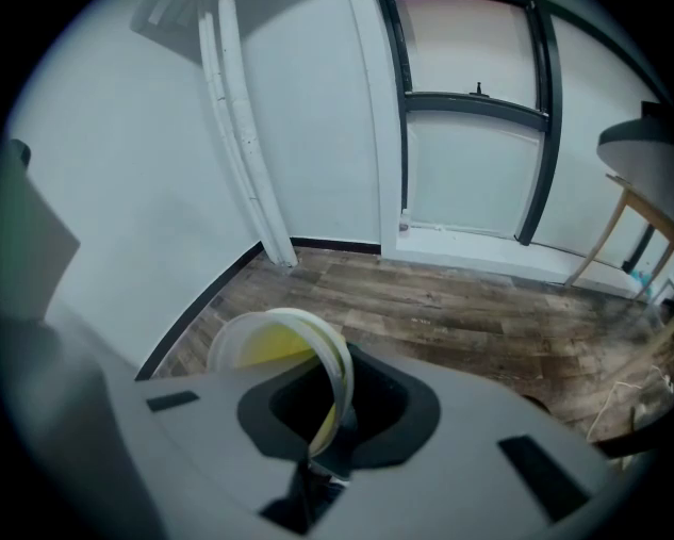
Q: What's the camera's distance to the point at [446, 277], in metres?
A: 0.784 m.
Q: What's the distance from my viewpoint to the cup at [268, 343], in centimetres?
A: 10.9 cm.
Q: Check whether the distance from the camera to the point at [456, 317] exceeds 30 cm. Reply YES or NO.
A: YES.
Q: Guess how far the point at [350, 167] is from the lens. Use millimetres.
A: 735 mm.
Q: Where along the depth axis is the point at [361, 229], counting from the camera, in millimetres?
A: 962 mm.
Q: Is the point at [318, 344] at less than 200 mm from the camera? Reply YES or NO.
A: YES.
